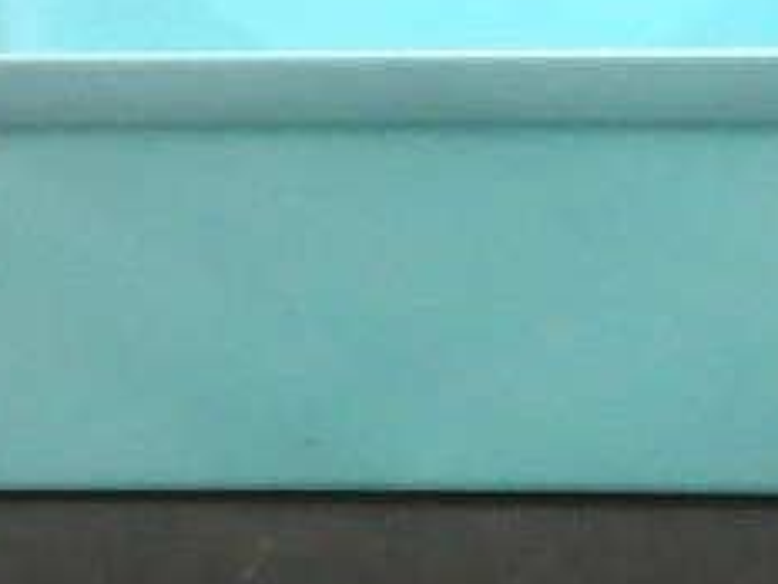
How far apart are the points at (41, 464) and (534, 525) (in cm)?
10.5
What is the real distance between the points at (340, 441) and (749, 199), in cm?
9.9
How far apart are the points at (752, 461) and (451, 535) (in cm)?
6.5
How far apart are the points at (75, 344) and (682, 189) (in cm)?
12.7
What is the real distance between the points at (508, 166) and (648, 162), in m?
0.027
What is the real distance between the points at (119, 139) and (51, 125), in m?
0.013
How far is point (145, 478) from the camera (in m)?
0.350
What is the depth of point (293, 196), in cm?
32.4
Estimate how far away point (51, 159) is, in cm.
31.9
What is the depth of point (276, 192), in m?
0.323
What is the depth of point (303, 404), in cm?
34.4
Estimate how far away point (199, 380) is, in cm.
34.1
